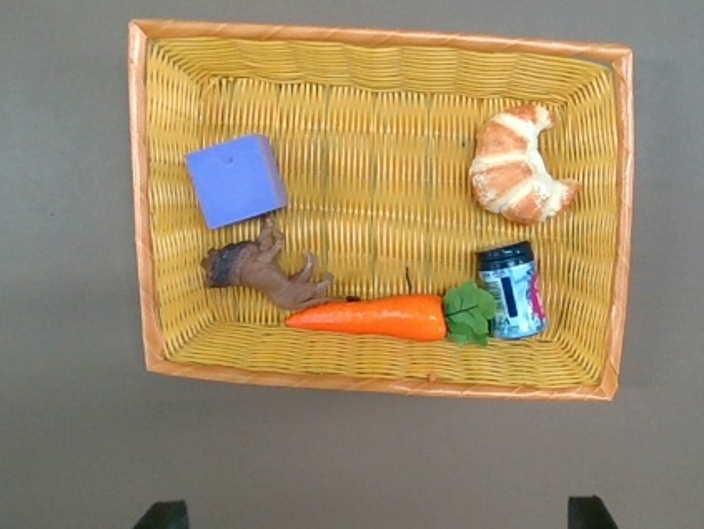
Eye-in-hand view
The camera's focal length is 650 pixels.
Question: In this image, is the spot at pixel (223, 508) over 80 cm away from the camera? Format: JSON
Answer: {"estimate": false}

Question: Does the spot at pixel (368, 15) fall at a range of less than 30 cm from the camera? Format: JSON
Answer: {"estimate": false}

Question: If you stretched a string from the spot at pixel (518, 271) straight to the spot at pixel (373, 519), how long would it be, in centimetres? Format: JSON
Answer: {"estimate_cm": 27.5}

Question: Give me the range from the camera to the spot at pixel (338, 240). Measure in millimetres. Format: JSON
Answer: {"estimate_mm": 583}

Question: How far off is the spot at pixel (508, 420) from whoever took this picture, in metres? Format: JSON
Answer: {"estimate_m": 0.581}

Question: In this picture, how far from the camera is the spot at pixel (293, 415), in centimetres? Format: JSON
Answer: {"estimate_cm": 60.4}

